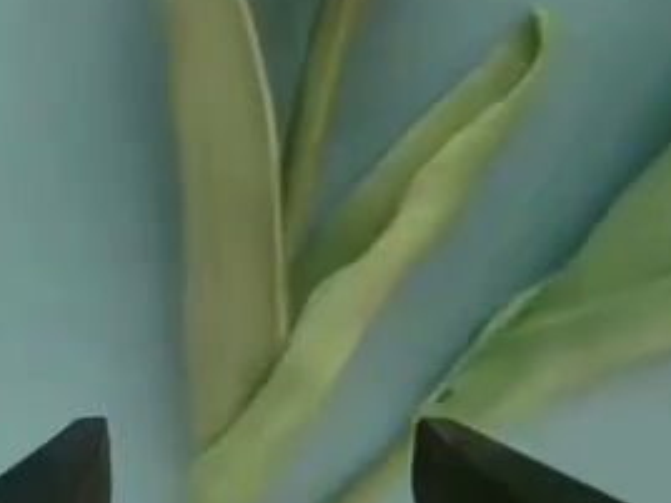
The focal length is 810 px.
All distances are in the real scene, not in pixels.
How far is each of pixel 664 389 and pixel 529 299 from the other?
1.22 inches

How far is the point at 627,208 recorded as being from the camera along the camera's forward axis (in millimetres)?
129

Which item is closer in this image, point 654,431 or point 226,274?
point 226,274

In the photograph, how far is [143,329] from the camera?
0.449ft

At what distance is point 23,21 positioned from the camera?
0.369ft

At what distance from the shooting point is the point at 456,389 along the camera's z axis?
144mm

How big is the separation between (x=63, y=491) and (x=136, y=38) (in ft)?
0.219

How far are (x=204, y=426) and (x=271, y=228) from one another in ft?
0.131

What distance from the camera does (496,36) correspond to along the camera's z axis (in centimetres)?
11.8

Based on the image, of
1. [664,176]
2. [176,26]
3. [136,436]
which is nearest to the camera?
[176,26]

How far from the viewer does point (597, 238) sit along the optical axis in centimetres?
13.1

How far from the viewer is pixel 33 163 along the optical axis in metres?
0.122

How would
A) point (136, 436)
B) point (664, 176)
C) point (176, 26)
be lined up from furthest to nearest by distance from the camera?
point (136, 436), point (664, 176), point (176, 26)

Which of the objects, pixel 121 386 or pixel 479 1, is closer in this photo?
pixel 479 1

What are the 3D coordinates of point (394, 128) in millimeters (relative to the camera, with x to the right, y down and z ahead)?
(8, -18, 123)

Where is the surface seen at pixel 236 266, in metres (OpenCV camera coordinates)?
(-0.015, 0.002, 0.120)

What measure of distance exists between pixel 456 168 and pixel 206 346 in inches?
1.83

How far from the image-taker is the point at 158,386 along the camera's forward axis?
0.467 ft

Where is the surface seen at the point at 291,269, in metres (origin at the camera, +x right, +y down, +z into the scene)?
(-0.007, 0.003, 0.130)

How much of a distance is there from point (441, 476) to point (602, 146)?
56 mm

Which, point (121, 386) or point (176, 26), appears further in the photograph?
point (121, 386)

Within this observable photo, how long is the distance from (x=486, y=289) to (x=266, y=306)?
3.6 centimetres

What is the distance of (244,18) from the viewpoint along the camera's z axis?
0.103 meters
